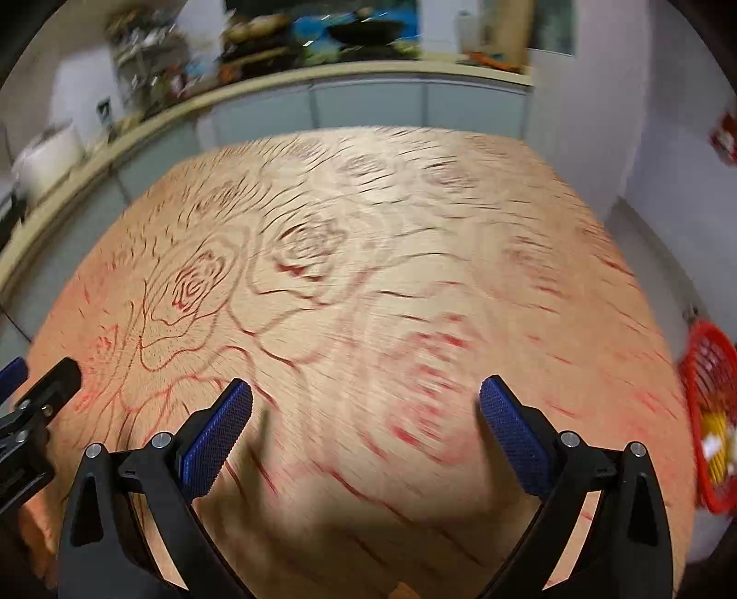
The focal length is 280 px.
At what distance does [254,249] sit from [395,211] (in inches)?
4.68

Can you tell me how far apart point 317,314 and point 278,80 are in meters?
0.907

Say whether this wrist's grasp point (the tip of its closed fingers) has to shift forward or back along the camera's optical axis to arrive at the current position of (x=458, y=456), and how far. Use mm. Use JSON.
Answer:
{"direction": "back", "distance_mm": 21}

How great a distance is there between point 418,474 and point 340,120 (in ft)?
3.178

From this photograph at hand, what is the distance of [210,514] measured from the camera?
3.58 inches

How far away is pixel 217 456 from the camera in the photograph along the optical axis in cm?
7.4

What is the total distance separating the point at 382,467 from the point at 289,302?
0.363 ft

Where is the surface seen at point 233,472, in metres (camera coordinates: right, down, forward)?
(-0.063, 0.081, 0.107)

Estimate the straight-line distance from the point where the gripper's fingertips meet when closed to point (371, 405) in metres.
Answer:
0.012

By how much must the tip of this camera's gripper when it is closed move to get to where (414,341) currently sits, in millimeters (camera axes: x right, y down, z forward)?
(25, -16, 19)

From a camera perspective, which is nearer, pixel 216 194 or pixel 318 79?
pixel 216 194

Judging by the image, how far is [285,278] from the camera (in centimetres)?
18.5

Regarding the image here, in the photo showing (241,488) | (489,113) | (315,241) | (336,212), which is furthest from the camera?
(489,113)

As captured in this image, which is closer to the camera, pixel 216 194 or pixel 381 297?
pixel 381 297

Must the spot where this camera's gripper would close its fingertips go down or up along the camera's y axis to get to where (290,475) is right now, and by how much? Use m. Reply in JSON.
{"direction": "down", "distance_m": 0.041}

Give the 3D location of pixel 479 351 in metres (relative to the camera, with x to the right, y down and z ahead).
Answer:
(0.060, 0.026, 0.141)

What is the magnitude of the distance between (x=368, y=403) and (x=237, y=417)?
0.061 metres

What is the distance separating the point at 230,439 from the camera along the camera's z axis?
0.283 feet

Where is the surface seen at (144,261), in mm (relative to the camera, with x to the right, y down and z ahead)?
(-225, -42, 221)

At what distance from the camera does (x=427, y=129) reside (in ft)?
1.241

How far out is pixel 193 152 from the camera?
76.4cm

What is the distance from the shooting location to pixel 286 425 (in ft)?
0.402

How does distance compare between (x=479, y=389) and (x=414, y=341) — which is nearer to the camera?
(x=479, y=389)

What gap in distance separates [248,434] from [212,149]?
1072 millimetres

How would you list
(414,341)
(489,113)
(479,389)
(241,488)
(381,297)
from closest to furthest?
1. (241,488)
2. (479,389)
3. (414,341)
4. (381,297)
5. (489,113)

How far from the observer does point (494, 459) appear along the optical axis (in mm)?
105

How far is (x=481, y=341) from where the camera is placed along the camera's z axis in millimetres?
145
